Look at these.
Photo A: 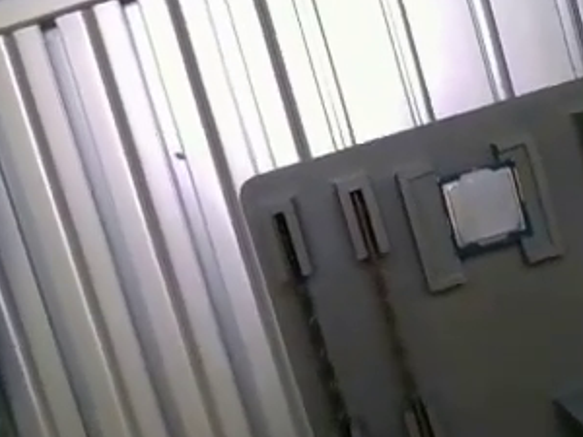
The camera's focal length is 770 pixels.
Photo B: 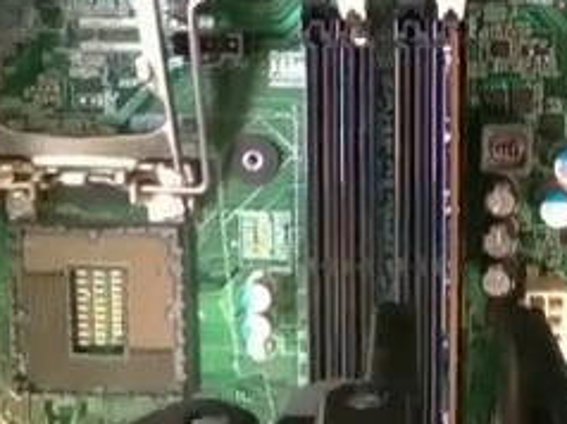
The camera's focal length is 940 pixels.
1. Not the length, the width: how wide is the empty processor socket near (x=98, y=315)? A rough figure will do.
4 cm
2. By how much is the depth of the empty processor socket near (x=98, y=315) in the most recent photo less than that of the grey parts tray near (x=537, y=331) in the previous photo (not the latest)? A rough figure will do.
14 cm
